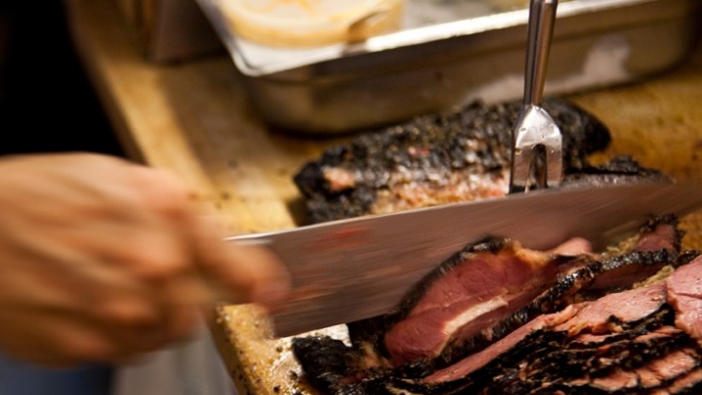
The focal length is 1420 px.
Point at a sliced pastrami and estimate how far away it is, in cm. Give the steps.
Location: (472, 295)
Opposite edges: (383, 345), (584, 241)
Size in pixels = √((584 − 383)² + (345 − 241)²) = 226 px
Actual size ≈ 10.0 cm
Distance = focal length × actual size ÷ size in pixels = 1420 × 10.0 ÷ 226 = 62.8 cm
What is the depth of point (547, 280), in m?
0.636
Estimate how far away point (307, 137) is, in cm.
80.7
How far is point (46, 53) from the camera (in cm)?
124.6
